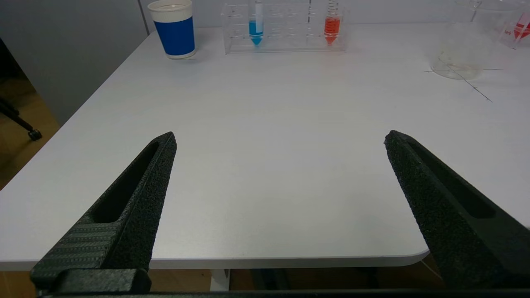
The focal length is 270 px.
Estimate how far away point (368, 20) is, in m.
0.647
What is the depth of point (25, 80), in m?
2.086
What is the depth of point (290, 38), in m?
0.535
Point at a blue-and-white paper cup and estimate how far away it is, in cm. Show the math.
Location: (172, 13)
Edge pixels: (157, 30), (193, 27)
Apparent span = √((193 − 157)² + (30 − 27)²) = 36 px
Physical span ≈ 6.3 cm
Distance from the camera = focal length × physical span / apparent span = 270 × 6.3 / 36 = 47.2 cm
